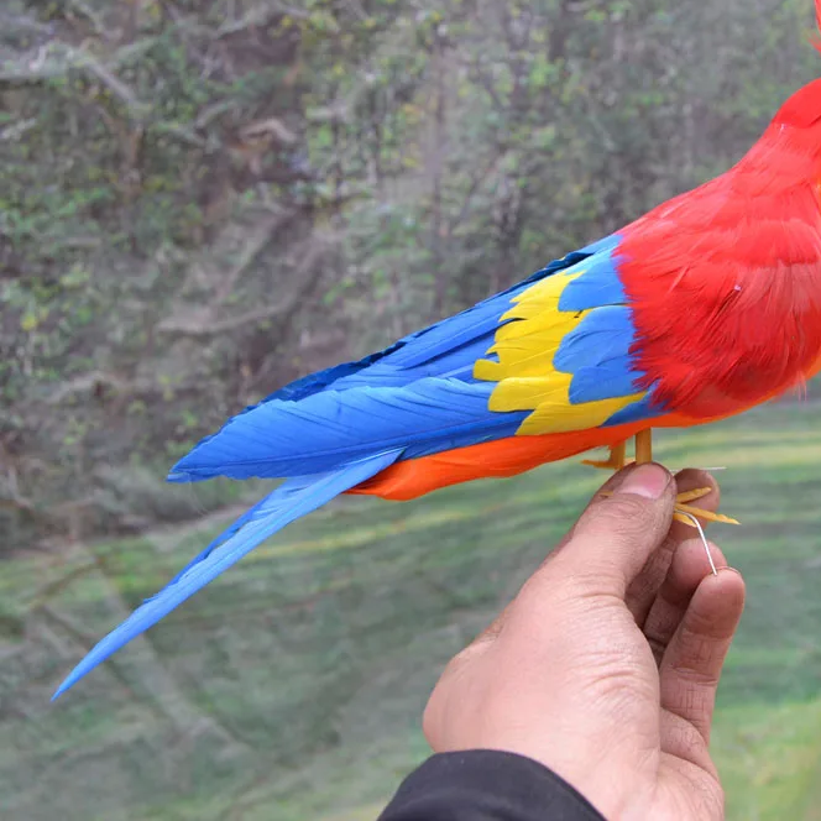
What distance is the long blue tail feather at (235,549) from the camera at?

13.9 inches

What does the long blue tail feather at (235,549) measure lengthwise?

4.9 inches

What is the depth value of the bird figurine at (592,334)?

14.8 inches

